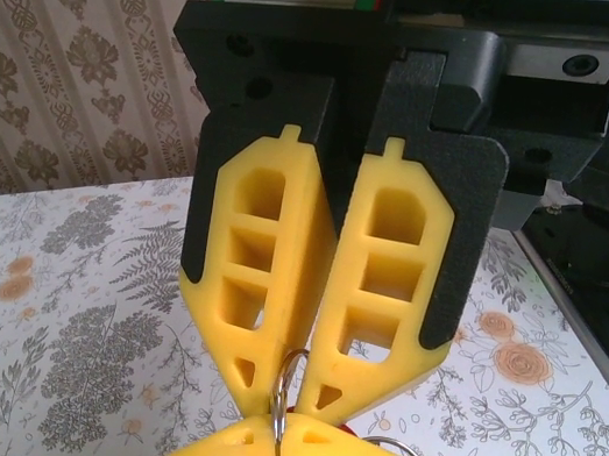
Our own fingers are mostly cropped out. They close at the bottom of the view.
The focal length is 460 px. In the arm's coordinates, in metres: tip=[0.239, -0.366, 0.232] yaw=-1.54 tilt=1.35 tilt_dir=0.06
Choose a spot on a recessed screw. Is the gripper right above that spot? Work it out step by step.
Recessed screw: at (579, 66)
Spot straight below the gripper: (276, 436)
Gap right in the image: about 0.073 m
Gap up in the image: about 0.048 m
Image right, in the arm's axes = (cos(yaw), sin(yaw)) = (cos(-1.54), sin(-1.54)) = (0.031, -1.000)
Image up, in the arm's axes = (-sin(yaw), cos(yaw)) = (1.000, 0.031)
Move = gap right * image right + gap up * image up = 0.073 * (0.031, -1.000) + 0.048 * (1.000, 0.031) = (0.050, -0.072) m
Goal = tip + move = (0.239, -0.366) + (0.050, -0.072) = (0.289, -0.438) m
Distance to move = sqrt(0.050^2 + (-0.072)^2) = 0.088 m
Lined up (within 0.02 m)? 0.088 >= 0.02, so no
